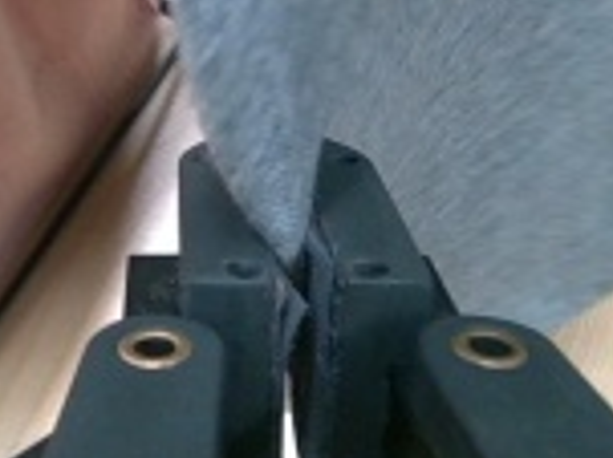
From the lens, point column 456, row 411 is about 0.067 metres away.
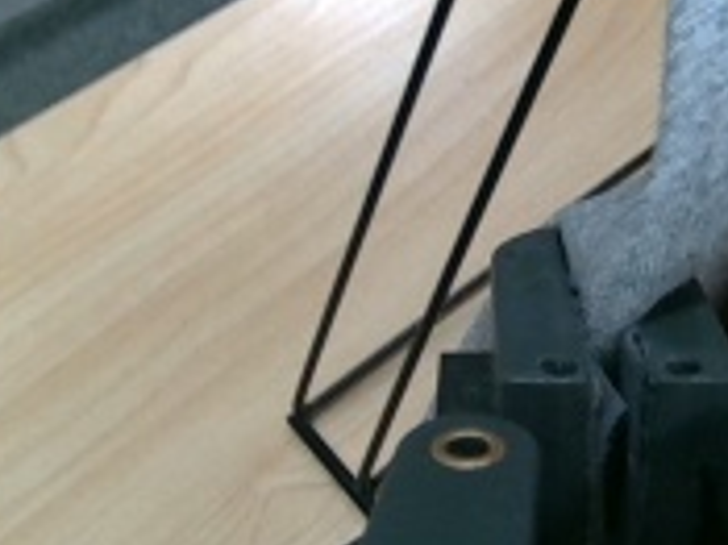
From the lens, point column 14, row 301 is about 0.305 metres away.
